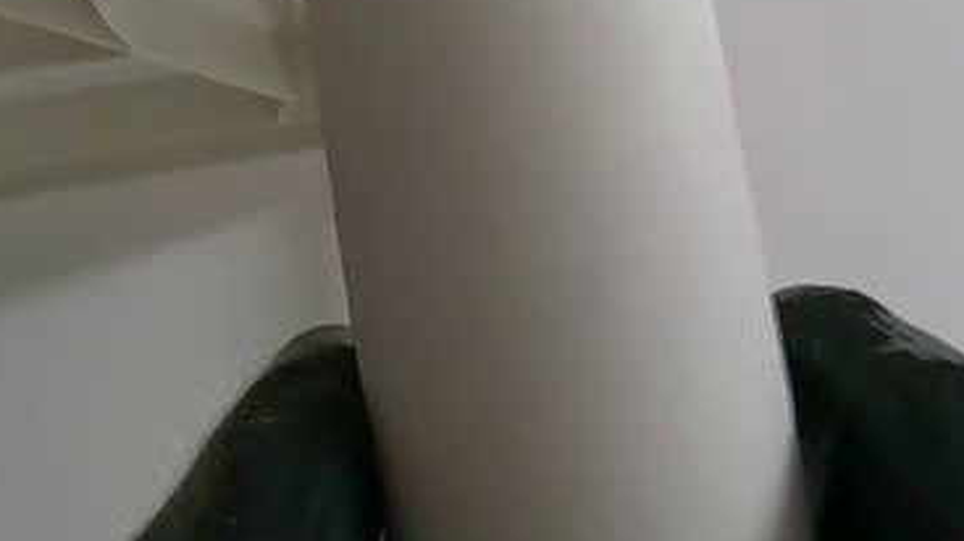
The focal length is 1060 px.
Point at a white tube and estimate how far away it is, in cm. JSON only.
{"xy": [555, 266], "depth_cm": 7.1}
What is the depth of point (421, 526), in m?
0.074
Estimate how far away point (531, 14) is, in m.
0.072
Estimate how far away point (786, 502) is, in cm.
7.2
